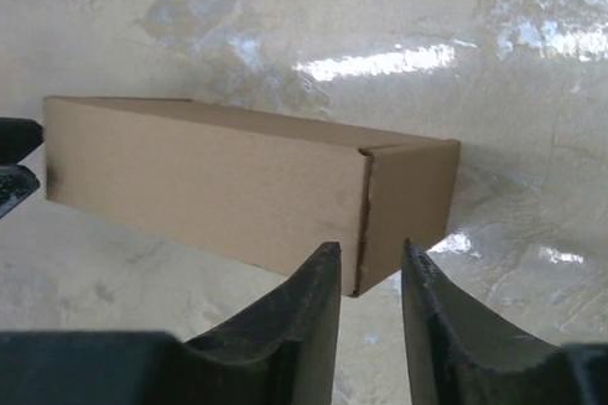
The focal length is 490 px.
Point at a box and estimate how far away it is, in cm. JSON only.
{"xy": [245, 185], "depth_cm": 17.8}
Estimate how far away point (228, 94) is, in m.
0.30
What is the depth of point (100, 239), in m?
0.38
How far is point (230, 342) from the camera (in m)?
0.07
